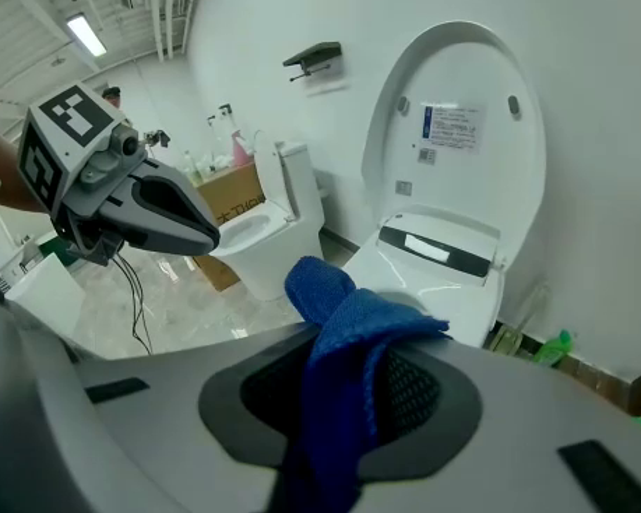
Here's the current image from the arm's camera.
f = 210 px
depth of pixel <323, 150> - 101.2 centimetres
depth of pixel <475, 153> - 36.3 centimetres
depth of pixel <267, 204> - 118.7 centimetres
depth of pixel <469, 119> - 33.6 centimetres
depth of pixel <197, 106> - 290.3 centimetres
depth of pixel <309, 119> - 94.7 centimetres
